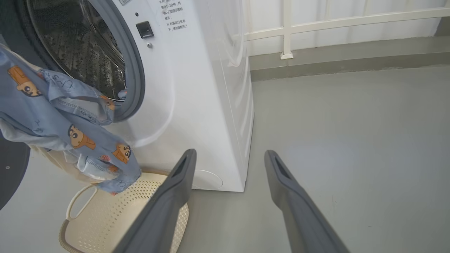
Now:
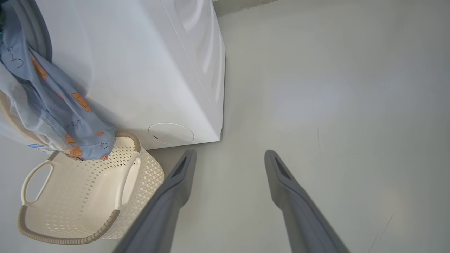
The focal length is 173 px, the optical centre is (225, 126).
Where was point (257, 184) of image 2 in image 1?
[275, 241]
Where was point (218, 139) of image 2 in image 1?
[242, 190]
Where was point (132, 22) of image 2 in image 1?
[209, 103]
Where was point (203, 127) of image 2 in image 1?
[231, 175]
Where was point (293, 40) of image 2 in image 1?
[313, 112]
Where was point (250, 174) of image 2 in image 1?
[269, 229]
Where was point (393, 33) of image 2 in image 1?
[403, 119]
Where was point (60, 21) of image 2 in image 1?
[159, 92]
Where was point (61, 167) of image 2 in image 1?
[103, 190]
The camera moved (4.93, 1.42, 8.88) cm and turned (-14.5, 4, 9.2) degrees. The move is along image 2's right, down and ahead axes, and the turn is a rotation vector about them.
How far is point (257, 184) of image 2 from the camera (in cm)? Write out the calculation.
In image 1: (275, 241)
Lens distortion: small
With the camera's turn undone = (275, 241) rotated by (14.5, -4, -9.2) degrees = (269, 178)
Disparity in x = 269 − 257 = 12 px
Pixels from centre = 269 − 225 = 44 px
Depth = (focal length × move right − pixels from centre × move ahead) ÷ disparity = (173 × 4.93 − 44 × 8.88) ÷ 12 = (852.89 − 390.72) ÷ 12 = 462.17 ÷ 12 = 38.5 cm
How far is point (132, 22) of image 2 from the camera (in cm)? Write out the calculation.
In image 1: (209, 103)
Lens distortion: small
With the camera's turn undone = (209, 103) rotated by (14.5, -4, -9.2) degrees = (188, 60)
Disparity in x = 188 − 132 = 56 px
Pixels from centre = 188 − 225 = -37 px
Depth = (focal length × move right − pixels from centre × move ahead) ÷ disparity = (173 × 4.93 − (-37) × 8.88) ÷ 56 = (852.89 − (-328.56)) ÷ 56 = 1181.45 ÷ 56 = 21.1 cm
